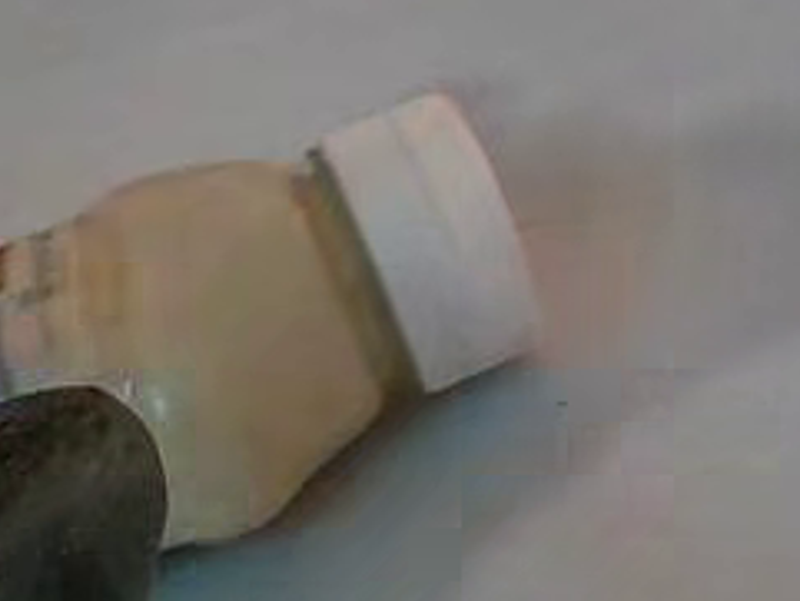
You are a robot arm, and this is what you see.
The true width of the white cap at column 413, row 174 is 1.9 cm.
The z-distance from the camera to the bottle at column 257, row 303 is 17.3 cm.
Measured from the camera, the white cap at column 413, row 174 is 18.1 cm away.
The overall length of the white cap at column 413, row 174 works out to 3.8 cm.
